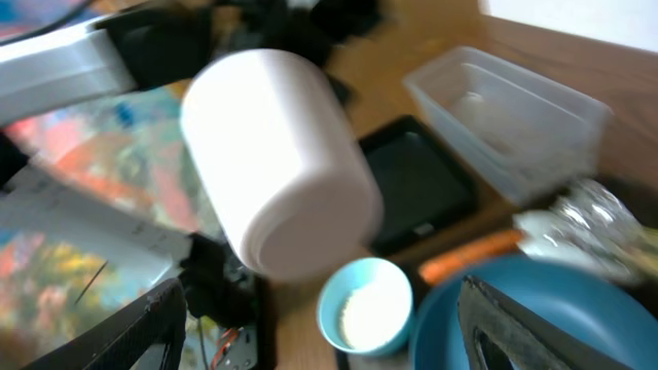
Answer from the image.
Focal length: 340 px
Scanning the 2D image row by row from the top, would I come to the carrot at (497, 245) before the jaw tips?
Yes.

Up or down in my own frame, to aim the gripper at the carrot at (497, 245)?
Down.

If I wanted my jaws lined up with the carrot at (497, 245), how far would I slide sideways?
8.1 in to the right.

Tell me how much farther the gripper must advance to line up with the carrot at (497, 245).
10.4 in.

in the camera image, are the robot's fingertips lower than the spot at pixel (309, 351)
No.

